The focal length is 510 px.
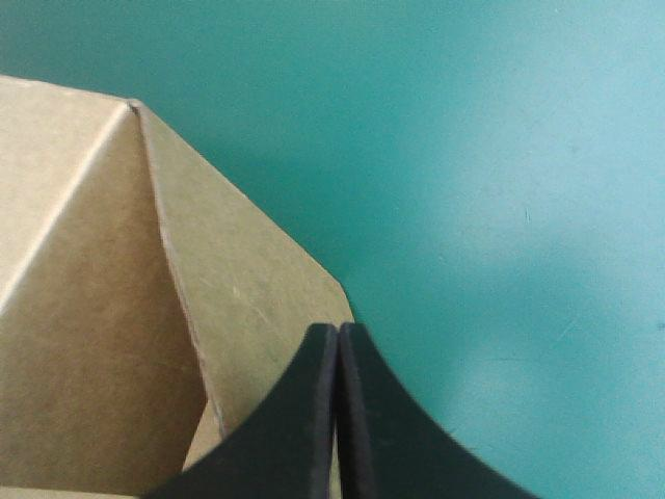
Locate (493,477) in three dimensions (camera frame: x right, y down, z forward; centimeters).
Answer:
(2.0, 3.1, 6.4)

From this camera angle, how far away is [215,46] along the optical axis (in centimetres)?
32.6

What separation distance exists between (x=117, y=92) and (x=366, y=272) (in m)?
0.206

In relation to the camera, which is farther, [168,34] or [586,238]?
[168,34]

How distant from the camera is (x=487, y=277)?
0.865 feet

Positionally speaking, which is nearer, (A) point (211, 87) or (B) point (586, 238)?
(B) point (586, 238)

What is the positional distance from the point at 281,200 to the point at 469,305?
123mm

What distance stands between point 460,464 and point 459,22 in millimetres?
254

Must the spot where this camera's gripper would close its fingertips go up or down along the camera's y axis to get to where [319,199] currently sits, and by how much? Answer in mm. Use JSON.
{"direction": "up", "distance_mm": 47}

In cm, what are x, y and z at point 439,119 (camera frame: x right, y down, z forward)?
(5.8, -5.7, 27.6)

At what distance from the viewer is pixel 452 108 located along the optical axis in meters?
0.274

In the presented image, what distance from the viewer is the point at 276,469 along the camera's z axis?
6.5 centimetres

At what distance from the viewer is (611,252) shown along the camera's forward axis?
0.243 metres

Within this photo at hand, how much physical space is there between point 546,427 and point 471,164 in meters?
0.134

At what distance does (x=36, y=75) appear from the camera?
1.197ft

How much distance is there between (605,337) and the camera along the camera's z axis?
24.2 centimetres

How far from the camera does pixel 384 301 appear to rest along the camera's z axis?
28.3 cm

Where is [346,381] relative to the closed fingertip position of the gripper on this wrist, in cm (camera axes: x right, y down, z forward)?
(0.1, -0.4, -2.9)

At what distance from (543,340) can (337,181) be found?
0.137 m

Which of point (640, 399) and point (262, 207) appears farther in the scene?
point (262, 207)

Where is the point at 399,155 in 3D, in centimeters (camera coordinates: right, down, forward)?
(3.8, -3.9, 28.4)

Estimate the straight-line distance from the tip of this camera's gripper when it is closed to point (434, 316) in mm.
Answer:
160

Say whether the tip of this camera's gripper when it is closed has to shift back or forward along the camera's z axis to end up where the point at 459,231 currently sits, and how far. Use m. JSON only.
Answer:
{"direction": "forward", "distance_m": 0.148}

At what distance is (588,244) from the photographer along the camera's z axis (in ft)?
0.810

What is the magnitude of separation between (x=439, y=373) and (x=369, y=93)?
0.158 metres
